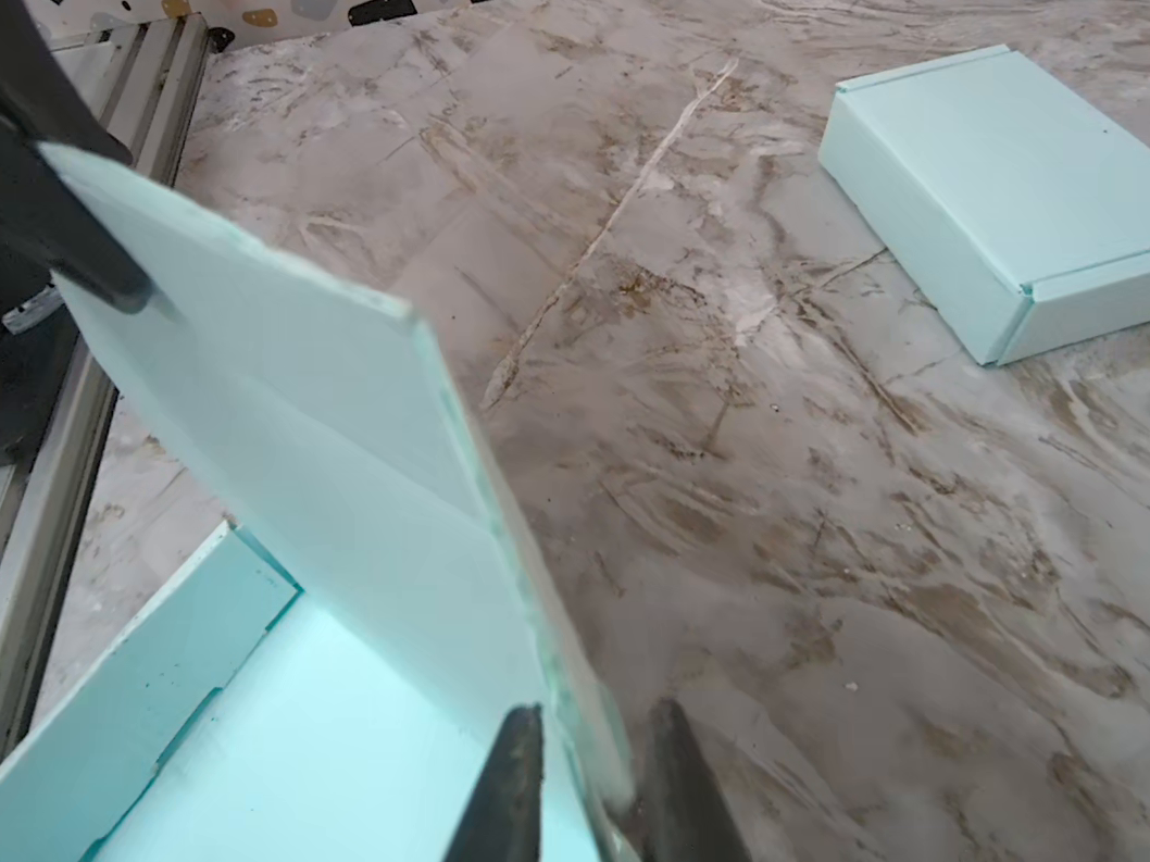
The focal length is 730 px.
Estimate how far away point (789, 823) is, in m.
0.210
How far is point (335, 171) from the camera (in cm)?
44.0
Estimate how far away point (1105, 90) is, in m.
0.429
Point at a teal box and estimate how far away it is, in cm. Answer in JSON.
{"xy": [1057, 239], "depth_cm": 29.3}
